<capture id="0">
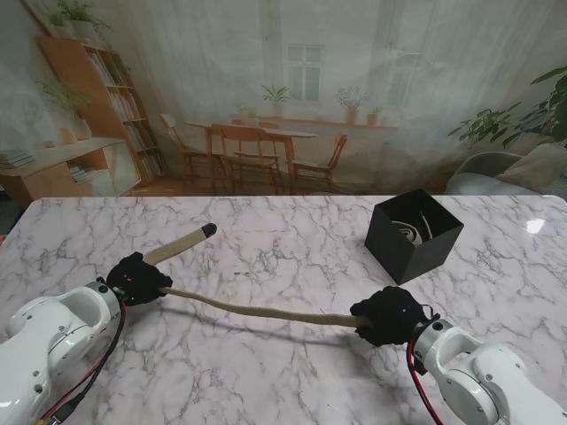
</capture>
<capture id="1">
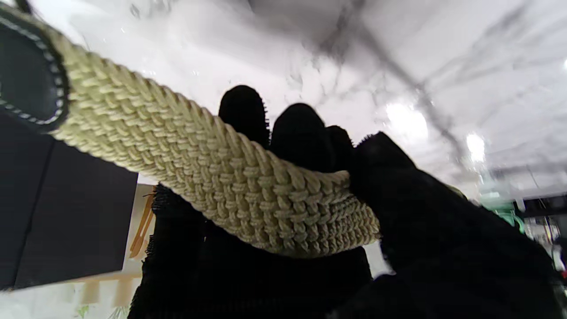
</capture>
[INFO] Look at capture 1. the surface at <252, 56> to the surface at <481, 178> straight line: 21.1 in.
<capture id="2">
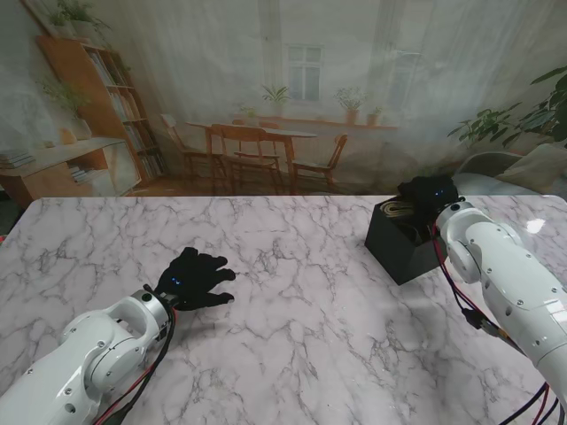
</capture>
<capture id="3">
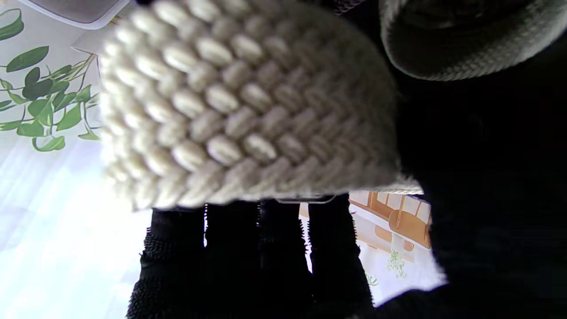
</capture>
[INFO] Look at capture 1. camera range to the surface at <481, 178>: 18.8 in.
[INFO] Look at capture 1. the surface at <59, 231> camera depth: 6.8 in.
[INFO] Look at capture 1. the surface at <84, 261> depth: 7.9 in.
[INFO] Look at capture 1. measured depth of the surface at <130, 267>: 20.3 in.
